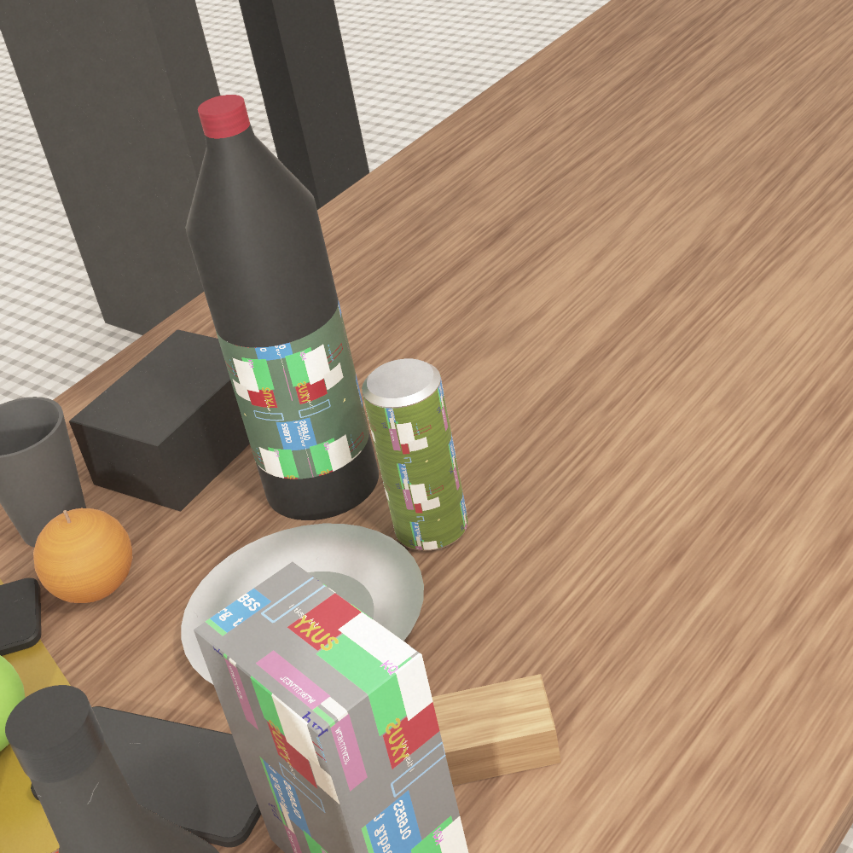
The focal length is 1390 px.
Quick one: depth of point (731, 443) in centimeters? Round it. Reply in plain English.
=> I'd say 102 centimetres.
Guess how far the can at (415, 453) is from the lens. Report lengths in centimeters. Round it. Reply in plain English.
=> Approximately 92 centimetres.
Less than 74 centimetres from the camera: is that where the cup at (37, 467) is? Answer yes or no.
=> no
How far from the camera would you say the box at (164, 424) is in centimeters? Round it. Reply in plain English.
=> The camera is 104 centimetres from the box at (164, 424).
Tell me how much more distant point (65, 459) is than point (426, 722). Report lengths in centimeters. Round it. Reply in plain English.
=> The gap is 34 centimetres.
